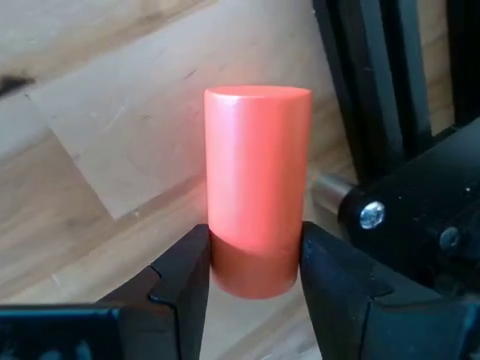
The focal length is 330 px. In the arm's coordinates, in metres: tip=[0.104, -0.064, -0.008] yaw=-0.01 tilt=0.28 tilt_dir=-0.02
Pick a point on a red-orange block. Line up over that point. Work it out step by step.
Red-orange block: at (257, 190)
Going straight down, the gripper lands at: (254, 236)
Offset right in the picture ≈ -0.006 m
Offset up in the picture ≈ 0.023 m
Picture right, in the arm's axes = (cos(yaw), sin(yaw)) = (cos(-0.01), sin(-0.01)) = (1.000, -0.010)
Picture up, in the arm's axes = (-sin(yaw), cos(yaw)) = (0.010, 1.000)
Move = offset right × picture right + offset up × picture up = -0.006 × (1.000, -0.010) + 0.023 × (0.010, 1.000) = (-0.006, 0.023) m
Target = tip + move = (0.104, -0.064) + (-0.006, 0.023) = (0.098, -0.041) m
Distance to move = √((-0.006)² + 0.023²) = 0.024 m
Lined up before moving (within 0.02 m)? 0.024 ≥ 0.02, so no
